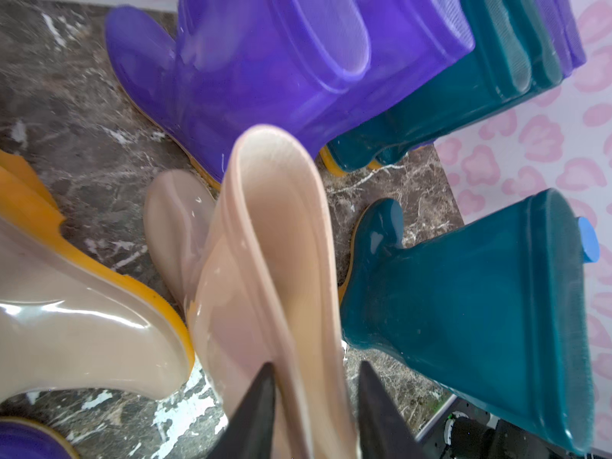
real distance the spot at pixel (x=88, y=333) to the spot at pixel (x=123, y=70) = 272 mm
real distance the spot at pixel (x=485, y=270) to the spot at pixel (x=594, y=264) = 469 mm
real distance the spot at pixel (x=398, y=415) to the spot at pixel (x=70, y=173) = 379 mm
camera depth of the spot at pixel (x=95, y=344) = 200 mm
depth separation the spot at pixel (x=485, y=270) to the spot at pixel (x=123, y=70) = 87 mm
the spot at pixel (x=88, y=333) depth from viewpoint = 196 mm
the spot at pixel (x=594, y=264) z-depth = 467 mm
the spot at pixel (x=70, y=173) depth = 294 mm
